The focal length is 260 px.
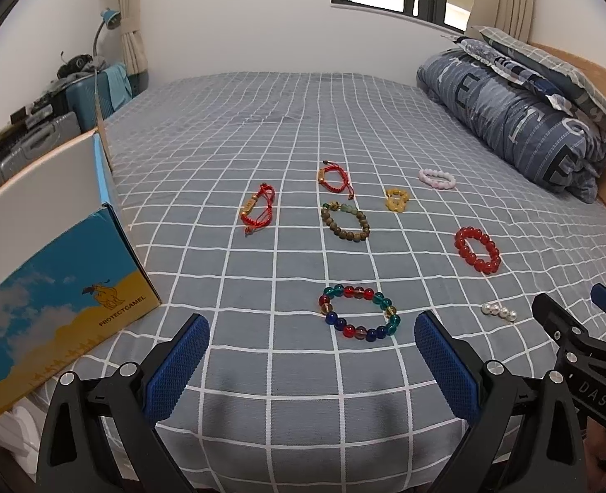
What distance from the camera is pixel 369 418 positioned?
14.2 cm

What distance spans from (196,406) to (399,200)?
13.37 inches

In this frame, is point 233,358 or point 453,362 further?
point 233,358

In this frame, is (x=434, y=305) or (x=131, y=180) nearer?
(x=434, y=305)

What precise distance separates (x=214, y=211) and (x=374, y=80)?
3.574 feet

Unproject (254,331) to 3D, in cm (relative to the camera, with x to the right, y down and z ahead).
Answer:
(-3.9, 6.8, 19.2)

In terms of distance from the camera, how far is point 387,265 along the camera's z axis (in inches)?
9.91

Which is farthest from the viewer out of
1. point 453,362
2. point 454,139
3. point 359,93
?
point 359,93

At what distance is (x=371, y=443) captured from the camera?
0.424 feet

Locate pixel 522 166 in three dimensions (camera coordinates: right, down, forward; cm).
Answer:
(63.9, -23.6, 51.2)

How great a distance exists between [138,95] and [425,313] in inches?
55.27

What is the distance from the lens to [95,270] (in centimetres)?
14.1

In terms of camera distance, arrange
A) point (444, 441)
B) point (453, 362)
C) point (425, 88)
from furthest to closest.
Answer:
point (425, 88) > point (444, 441) > point (453, 362)

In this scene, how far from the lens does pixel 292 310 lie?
210 mm

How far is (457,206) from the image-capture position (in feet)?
1.123

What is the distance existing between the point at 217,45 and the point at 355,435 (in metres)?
1.415

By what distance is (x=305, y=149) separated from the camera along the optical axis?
0.471 metres

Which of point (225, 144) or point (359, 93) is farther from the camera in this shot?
point (359, 93)

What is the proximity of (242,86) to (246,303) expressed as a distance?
994 mm

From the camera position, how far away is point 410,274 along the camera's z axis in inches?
9.60

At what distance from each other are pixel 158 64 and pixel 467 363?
1.554 meters

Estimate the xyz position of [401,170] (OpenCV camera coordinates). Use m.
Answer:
(0.175, -0.137, 0.419)

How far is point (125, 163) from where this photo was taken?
0.438 meters
